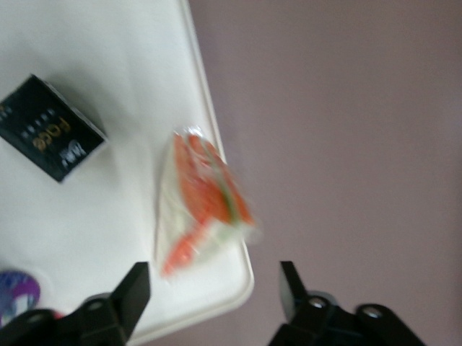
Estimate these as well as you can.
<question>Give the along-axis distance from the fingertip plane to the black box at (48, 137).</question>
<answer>Estimated 77 mm.</answer>
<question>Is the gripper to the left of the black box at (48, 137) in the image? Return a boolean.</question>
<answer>false</answer>
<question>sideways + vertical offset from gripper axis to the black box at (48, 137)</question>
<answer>It's 141 mm to the left and 73 mm up in the gripper's frame.</answer>
